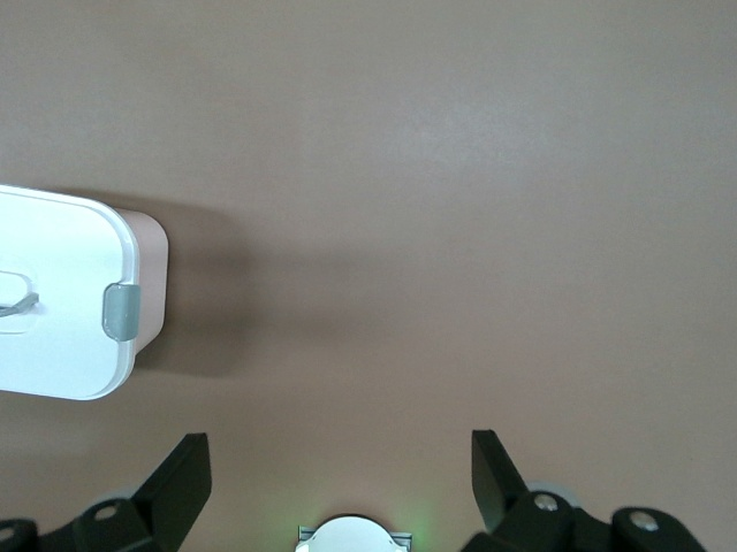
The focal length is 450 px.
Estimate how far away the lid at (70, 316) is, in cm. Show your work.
Actual size: about 23.8 cm
Edges: (70, 197), (70, 398)
Apparent size = 398 - 197 = 201 px
Depth = focal length * actual size / apparent size = 450 * 23.8 / 201 = 53.3 cm
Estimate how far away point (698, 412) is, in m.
0.664
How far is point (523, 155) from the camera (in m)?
0.601
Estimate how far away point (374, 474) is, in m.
0.706
